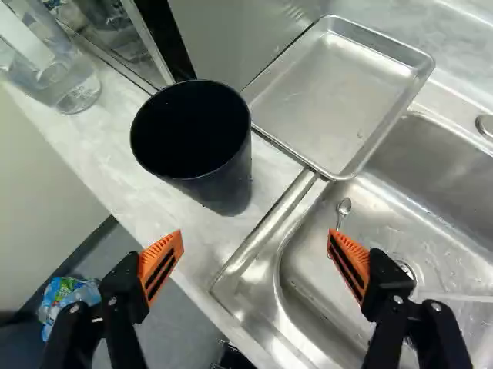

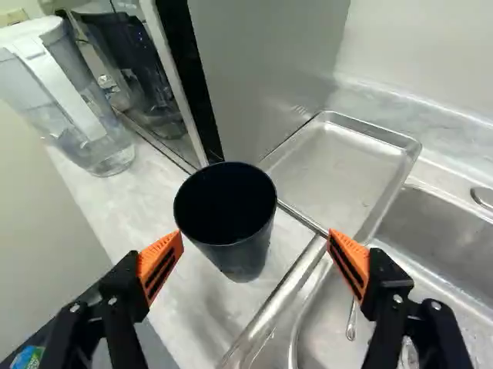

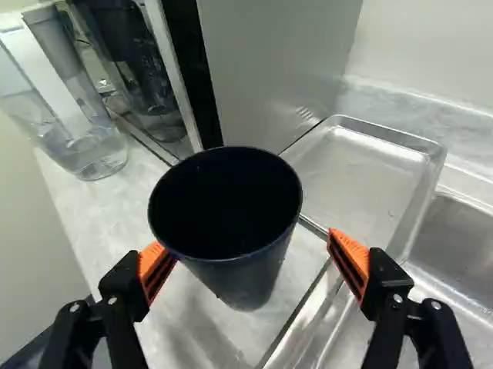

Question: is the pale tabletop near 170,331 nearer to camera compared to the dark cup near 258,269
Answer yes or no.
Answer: No.

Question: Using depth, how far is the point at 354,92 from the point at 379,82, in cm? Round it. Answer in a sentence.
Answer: distance from the point at 354,92 to the point at 379,82 is roughly 5 cm

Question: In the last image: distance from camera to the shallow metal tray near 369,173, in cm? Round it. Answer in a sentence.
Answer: The shallow metal tray near 369,173 lies at roughly 34 cm from the camera.

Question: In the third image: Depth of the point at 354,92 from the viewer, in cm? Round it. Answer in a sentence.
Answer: The picture puts the point at 354,92 at a depth of 43 cm.

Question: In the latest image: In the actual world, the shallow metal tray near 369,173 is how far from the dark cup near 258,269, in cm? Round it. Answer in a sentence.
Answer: Taking depth into account, the shallow metal tray near 369,173 and the dark cup near 258,269 are 34 cm apart.

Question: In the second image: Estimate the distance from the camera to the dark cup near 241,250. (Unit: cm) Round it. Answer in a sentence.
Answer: The depth of the dark cup near 241,250 is 15 cm.

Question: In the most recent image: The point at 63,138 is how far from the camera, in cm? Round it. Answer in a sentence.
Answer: Looking through the camera, the point at 63,138 is about 29 cm away.

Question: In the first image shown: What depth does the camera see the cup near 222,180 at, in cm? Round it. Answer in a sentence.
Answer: Relative to the camera, the cup near 222,180 sits at a depth of 14 cm.

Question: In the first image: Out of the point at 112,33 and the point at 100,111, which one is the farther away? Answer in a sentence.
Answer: Between the point at 112,33 and the point at 100,111, the more distant from the lens is the point at 100,111.

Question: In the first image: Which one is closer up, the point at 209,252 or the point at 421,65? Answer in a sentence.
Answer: Between the point at 421,65 and the point at 209,252, the nearer to the camera turns out to be the point at 209,252.

